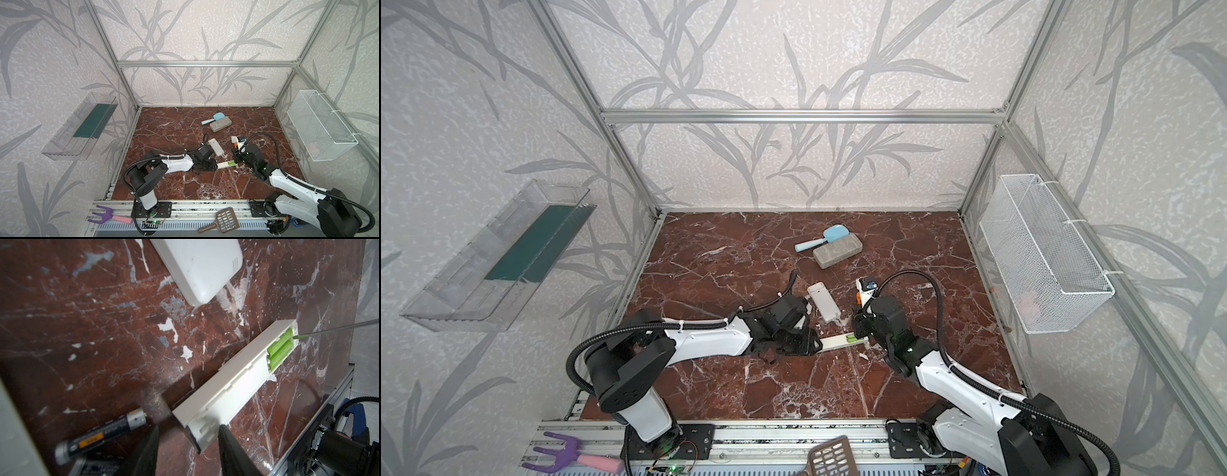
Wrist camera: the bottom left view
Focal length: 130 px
In this wrist-cam shot, is the lime green batteries located at (280, 350) on the left or the right side of the fingers? Tell me briefly.
Answer:
Right, judging by the image.
what's the in-plane offset to the white remote located at (225, 386) from the tool tip's line
Tell me briefly.
Answer:
Go 2.8 cm right and 2.6 cm up.
What's the distance to the white remote located at (225, 386) from the camera position? Tell me briefly.
Answer:
9.7 cm.
depth from camera for the lime green batteries located at (280, 350)
Tell me briefly.
Answer:
Around 13.0 cm.
